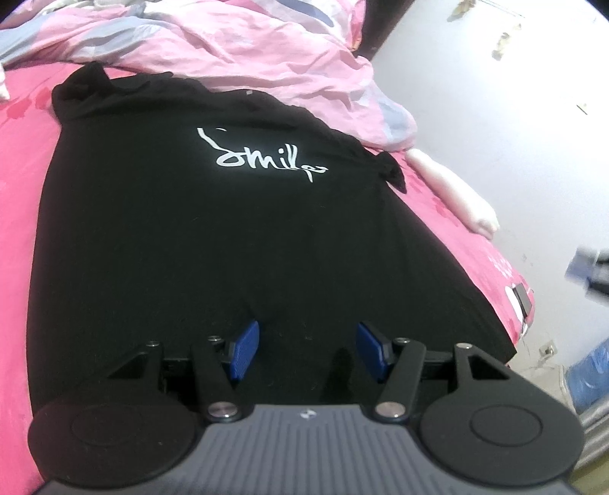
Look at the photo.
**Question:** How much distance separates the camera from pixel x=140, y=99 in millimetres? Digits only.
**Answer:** 249

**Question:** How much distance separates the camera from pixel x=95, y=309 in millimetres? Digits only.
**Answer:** 113

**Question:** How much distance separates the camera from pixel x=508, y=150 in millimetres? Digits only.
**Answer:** 1182

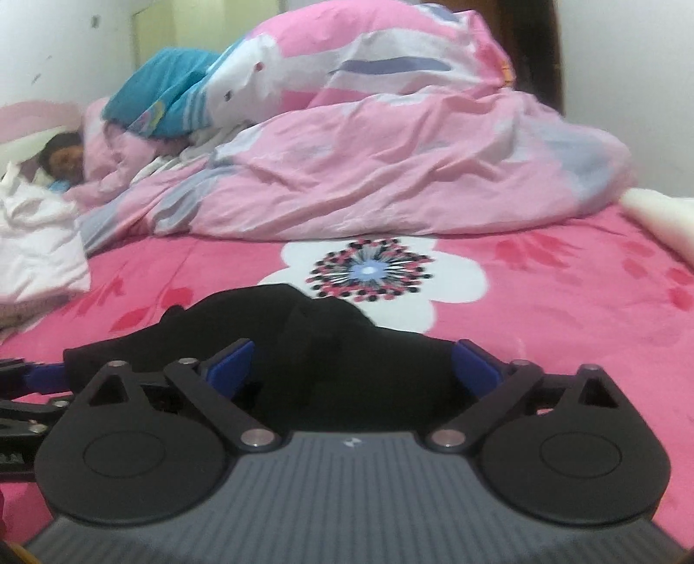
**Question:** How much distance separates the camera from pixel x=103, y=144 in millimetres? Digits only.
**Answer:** 676

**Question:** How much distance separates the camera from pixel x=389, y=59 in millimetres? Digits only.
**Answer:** 588

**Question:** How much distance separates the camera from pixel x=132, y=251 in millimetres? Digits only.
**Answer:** 496

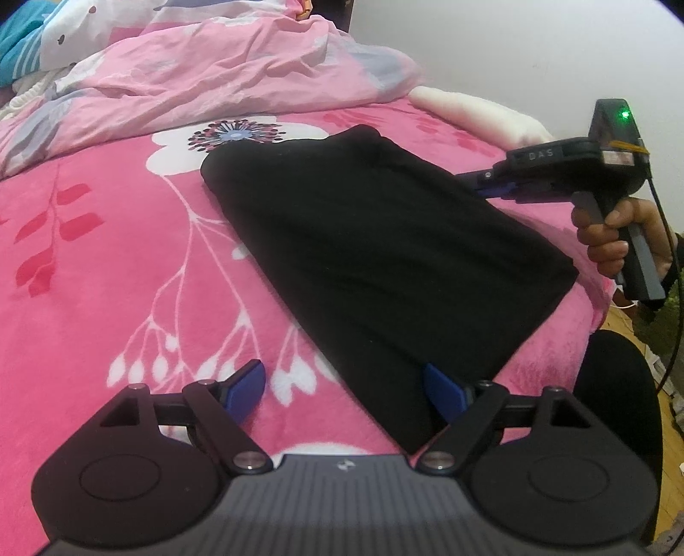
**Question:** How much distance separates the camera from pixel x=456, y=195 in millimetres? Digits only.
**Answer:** 269

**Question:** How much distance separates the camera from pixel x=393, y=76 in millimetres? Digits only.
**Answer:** 604

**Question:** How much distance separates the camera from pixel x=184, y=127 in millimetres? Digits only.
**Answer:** 382

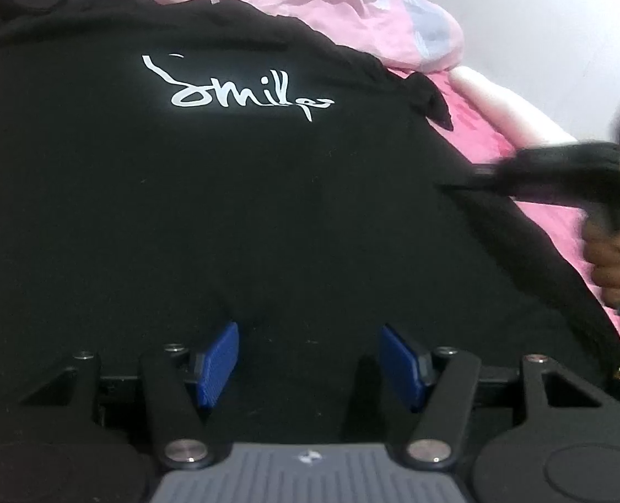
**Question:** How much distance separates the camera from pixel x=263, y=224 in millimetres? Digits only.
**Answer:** 214

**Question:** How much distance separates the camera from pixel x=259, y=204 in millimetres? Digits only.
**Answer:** 224

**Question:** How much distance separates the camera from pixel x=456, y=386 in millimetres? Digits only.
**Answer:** 85

